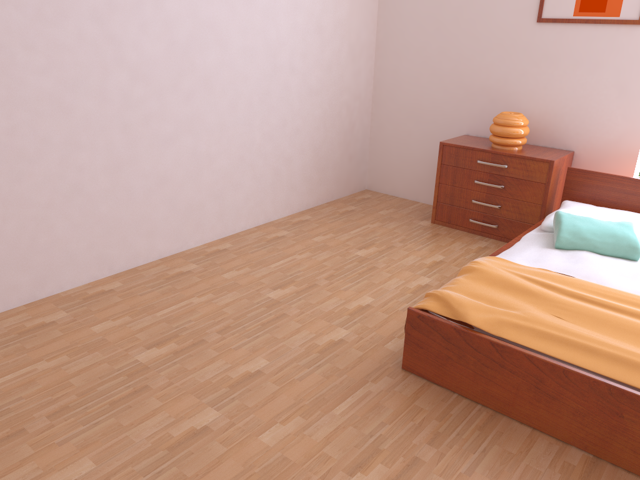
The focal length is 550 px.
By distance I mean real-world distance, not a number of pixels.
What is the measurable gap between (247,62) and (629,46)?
7.86 feet

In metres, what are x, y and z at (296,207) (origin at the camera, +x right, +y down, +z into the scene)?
(-0.18, -0.25, 4.32)

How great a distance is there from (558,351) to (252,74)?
101 inches

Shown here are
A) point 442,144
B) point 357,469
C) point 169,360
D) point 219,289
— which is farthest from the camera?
point 442,144

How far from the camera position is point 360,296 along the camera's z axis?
3029 millimetres

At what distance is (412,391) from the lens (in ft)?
7.38

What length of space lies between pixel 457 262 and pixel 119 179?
82.2 inches

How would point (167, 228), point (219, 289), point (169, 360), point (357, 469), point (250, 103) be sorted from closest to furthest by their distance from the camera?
1. point (357, 469)
2. point (169, 360)
3. point (219, 289)
4. point (167, 228)
5. point (250, 103)

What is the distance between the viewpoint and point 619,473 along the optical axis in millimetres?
1867

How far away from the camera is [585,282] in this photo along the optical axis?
2.48 meters

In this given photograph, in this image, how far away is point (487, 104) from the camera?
4119 millimetres

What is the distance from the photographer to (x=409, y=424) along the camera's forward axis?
2.06 meters

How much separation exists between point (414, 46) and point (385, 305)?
239 centimetres

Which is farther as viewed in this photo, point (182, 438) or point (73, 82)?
point (73, 82)

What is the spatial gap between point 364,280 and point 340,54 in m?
1.97

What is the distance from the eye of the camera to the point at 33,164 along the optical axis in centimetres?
269

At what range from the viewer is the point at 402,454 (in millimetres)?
1917

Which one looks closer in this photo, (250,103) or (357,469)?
(357,469)

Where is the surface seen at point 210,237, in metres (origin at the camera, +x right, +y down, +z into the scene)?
(-0.73, -0.01, 3.71)

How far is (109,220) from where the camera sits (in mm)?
3083

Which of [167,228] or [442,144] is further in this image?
[442,144]

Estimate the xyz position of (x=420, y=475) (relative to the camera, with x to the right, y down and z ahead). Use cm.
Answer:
(33, 78, 183)

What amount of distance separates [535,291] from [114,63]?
7.69ft
